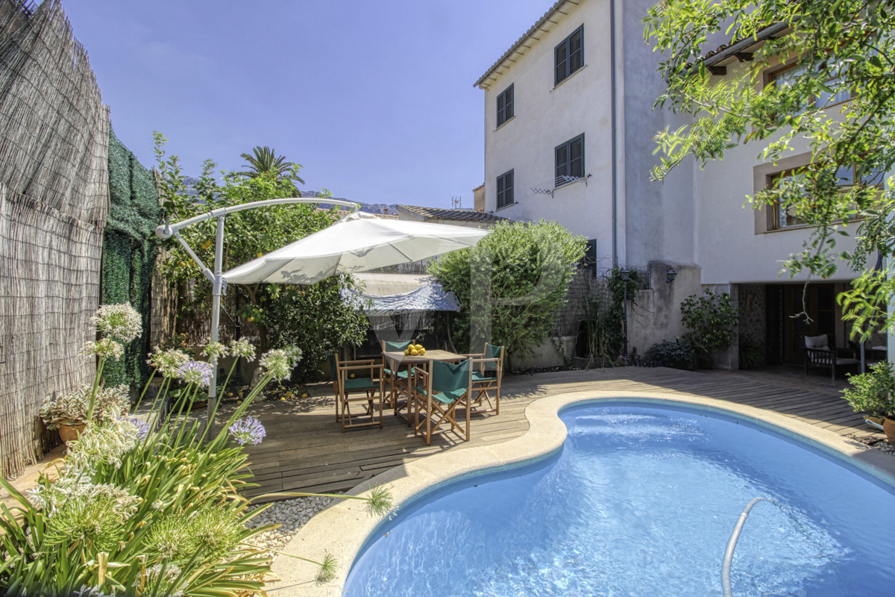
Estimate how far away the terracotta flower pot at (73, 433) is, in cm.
478.9
